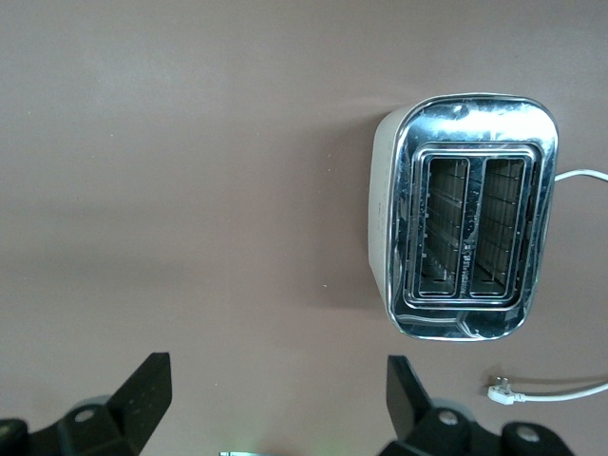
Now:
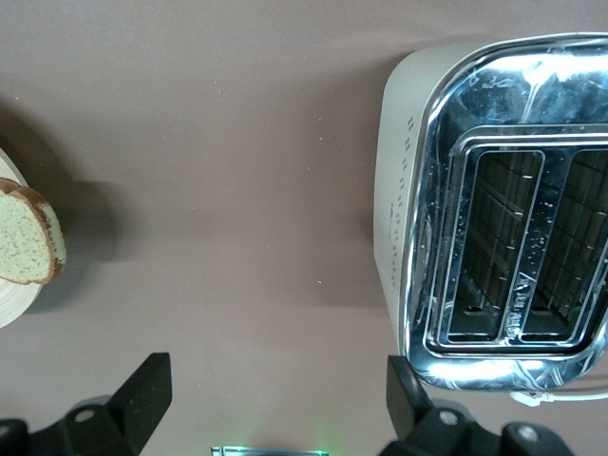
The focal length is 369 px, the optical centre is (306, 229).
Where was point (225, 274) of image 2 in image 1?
[249, 276]
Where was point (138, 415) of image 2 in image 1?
on the gripper
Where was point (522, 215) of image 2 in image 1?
[461, 202]
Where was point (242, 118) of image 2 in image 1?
[273, 153]
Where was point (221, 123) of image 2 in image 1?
[257, 156]
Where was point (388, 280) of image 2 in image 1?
[378, 260]
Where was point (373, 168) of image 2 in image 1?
[368, 193]
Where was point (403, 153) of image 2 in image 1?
[385, 166]
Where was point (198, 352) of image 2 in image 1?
[219, 350]
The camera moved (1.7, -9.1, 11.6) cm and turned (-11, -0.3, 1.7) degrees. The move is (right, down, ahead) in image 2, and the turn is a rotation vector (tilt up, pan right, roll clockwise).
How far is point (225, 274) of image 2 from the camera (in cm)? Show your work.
In image 1: (249, 276)
Lens distortion: small
Without the rotation = (249, 276) rotated by (11, 0.3, -1.7) degrees = (252, 207)
Parallax in y = 207 − 274 = -67 px
Pixels from centre = 207 − 229 = -22 px
Depth = (focal length × move down − pixels from centre × move ahead) / parallax = (369 × (-9.1) − (-22) × 11.6) / (-67) = (-3357.9 − (-255.2)) / (-67) = -3102.7 / (-67) = 46.3 cm
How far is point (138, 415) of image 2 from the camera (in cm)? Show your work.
In image 1: it moves with the camera, so can't triangulate
Depth ≈ 12.1 cm
